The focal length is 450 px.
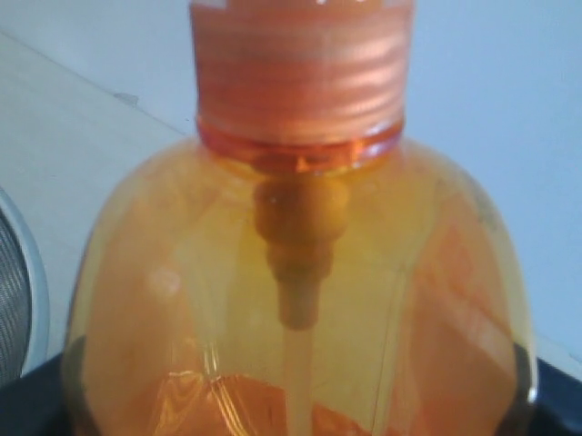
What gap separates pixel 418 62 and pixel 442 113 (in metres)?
0.04

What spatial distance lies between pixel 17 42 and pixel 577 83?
1.383ft

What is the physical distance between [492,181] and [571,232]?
2.53 inches

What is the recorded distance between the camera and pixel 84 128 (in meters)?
0.35

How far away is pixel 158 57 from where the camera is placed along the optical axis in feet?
1.14

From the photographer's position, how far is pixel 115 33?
342 mm

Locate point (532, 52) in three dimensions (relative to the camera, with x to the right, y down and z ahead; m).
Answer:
(0.152, -0.092, 0.284)

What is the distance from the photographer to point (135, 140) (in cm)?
37.2

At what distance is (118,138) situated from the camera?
14.32 inches

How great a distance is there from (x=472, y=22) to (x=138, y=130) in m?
0.27

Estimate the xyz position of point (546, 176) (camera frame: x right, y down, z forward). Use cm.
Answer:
(17.4, -1.6, 30.8)

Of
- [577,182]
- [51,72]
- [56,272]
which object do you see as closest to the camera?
[56,272]

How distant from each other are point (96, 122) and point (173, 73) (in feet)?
0.25

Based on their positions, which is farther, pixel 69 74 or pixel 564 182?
pixel 69 74

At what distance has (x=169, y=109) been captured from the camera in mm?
363

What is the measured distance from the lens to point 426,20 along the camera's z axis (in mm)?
293

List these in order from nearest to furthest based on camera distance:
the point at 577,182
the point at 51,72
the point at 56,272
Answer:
the point at 56,272 → the point at 577,182 → the point at 51,72

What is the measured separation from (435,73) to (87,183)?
0.825ft

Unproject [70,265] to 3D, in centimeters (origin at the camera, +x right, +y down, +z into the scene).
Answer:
(-12.8, 3.9, 26.4)

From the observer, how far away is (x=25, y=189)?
0.939 feet

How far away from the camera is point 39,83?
1.175 ft

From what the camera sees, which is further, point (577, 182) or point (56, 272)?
point (577, 182)

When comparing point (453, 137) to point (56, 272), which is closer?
point (56, 272)
